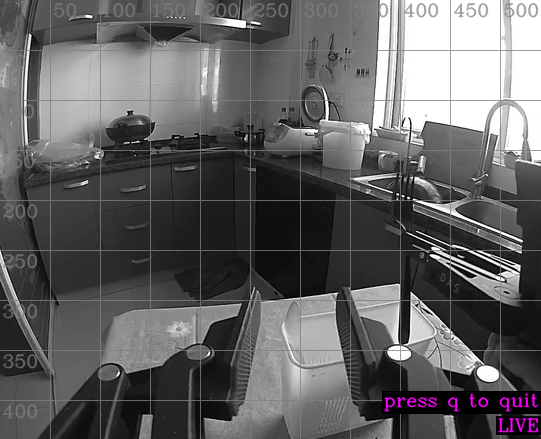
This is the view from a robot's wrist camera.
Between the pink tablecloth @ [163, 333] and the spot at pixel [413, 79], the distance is 1.7 meters.
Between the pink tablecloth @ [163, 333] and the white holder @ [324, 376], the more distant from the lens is the pink tablecloth.
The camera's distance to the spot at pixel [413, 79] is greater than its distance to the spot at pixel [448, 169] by 0.2 meters.
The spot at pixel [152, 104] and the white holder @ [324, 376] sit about 2.1 meters from each other.
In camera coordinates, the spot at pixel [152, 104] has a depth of 1.9 meters.
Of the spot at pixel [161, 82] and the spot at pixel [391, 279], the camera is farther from the spot at pixel [161, 82].
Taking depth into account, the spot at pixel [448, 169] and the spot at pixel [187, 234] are 1.5 meters apart.
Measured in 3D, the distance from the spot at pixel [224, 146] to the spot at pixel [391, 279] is 1.4 meters.
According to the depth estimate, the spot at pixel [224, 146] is 1.9 meters from the camera.
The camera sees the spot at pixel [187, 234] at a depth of 1.8 meters.
